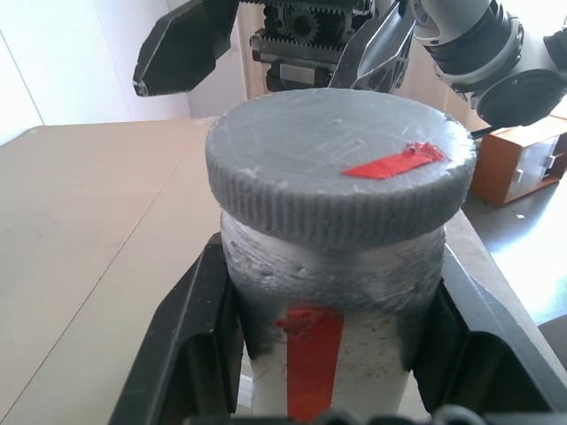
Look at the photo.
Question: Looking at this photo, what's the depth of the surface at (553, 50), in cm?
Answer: The camera is separated from the surface at (553, 50) by 26.9 centimeters.

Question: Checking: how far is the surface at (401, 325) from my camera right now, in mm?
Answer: The surface at (401, 325) is at a depth of 65 millimeters.

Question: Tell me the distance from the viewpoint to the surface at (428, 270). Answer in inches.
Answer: The distance from the camera to the surface at (428, 270) is 2.4 inches.

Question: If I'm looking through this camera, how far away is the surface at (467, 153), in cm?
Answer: Relative to the camera, the surface at (467, 153) sits at a depth of 5.8 centimeters.

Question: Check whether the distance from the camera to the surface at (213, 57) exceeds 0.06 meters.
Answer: yes

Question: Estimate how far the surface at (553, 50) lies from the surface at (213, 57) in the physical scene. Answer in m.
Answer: Going straight from the surface at (213, 57) to the surface at (553, 50) covers 0.280 meters.

